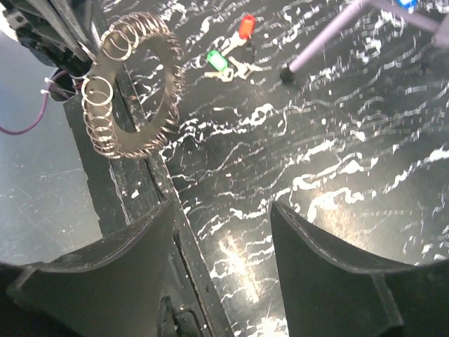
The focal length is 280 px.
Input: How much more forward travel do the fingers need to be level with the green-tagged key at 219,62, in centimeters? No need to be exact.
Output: 38 cm.
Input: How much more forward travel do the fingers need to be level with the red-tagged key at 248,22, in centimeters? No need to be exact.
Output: 44 cm.
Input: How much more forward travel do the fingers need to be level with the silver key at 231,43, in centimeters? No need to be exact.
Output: 41 cm.
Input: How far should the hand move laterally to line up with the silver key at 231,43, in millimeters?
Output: Right by 13 mm.
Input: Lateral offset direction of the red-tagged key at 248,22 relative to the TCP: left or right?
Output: Right.
